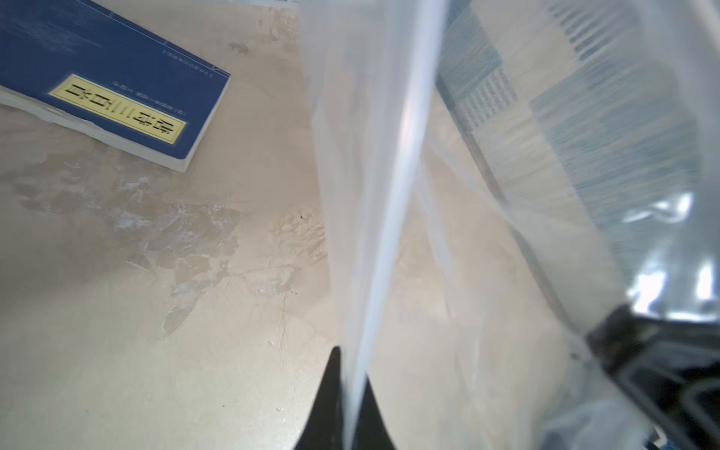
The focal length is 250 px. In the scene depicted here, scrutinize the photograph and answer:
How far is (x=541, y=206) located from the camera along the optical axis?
491 millimetres

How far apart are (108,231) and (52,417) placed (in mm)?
124

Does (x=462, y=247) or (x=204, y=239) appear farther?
(x=462, y=247)

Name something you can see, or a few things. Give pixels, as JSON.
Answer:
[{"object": "whitish zipper strip", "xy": [393, 186]}, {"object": "dark block", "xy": [662, 381]}]

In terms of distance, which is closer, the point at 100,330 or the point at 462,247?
the point at 100,330

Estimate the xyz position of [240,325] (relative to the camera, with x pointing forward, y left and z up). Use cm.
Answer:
(23.8, 9.9, -9.5)

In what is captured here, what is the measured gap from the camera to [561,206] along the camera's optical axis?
0.465m

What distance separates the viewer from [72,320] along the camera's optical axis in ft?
0.620

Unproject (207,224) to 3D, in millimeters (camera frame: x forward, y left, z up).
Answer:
(250, 137, -7)

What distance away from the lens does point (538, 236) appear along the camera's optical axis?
20.15 inches

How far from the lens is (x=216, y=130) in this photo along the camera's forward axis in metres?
0.282

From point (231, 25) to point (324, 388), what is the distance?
412 mm

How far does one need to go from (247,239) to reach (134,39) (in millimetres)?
225

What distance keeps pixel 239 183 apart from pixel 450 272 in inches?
12.49

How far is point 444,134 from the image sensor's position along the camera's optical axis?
0.484m

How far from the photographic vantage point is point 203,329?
224 millimetres

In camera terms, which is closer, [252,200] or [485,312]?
[252,200]

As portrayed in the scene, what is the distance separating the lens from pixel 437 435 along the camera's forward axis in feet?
0.972
